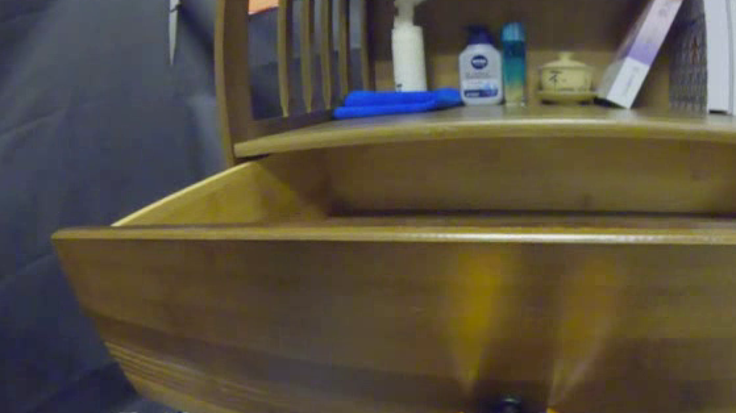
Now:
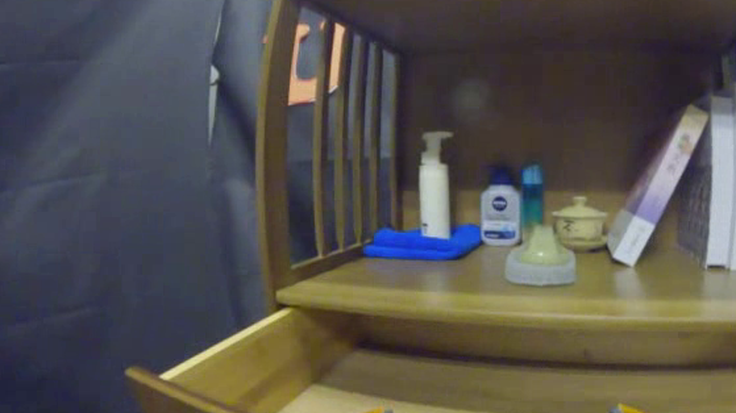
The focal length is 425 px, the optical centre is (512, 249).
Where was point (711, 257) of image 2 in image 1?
[711, 102]
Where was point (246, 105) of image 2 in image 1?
[207, 21]
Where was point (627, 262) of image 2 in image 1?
[622, 103]
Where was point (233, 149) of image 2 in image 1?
[195, 64]
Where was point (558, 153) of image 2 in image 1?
[539, 21]
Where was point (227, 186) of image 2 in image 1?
[191, 100]
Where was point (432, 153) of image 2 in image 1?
[405, 17]
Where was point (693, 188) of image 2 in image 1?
[685, 41]
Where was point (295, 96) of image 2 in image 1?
[257, 4]
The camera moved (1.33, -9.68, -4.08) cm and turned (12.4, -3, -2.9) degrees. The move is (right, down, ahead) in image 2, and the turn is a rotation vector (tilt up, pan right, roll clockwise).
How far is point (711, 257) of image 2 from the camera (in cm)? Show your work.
Same point in image 1: (711, 102)
Lens distortion: too large to triangulate
Estimated depth ≈ 48.6 cm
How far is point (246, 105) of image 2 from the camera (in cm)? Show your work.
Same point in image 1: (207, 21)
Lens distortion: too large to triangulate
Estimated depth ≈ 97.4 cm
